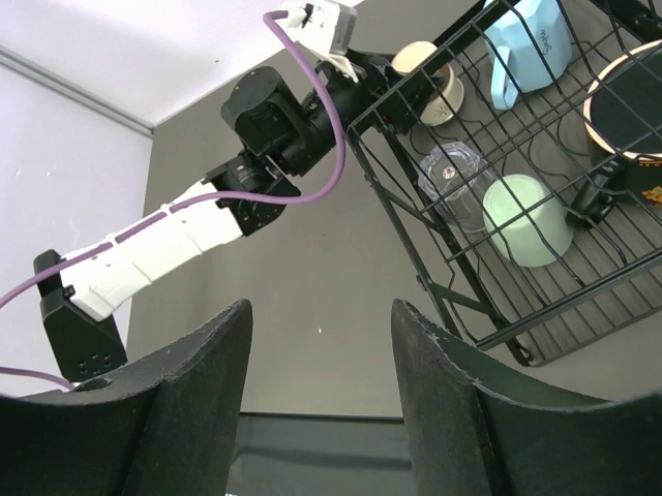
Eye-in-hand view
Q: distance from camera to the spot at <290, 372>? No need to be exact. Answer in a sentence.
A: The camera sees the spot at <290, 372> at a depth of 62 cm.
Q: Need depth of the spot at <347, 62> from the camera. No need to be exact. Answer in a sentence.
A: The distance from the camera to the spot at <347, 62> is 40 cm.
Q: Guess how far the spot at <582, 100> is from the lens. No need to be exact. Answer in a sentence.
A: By my estimate, the spot at <582, 100> is 34 cm from the camera.
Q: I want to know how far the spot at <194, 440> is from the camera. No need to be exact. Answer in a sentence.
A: The depth of the spot at <194, 440> is 8 cm.
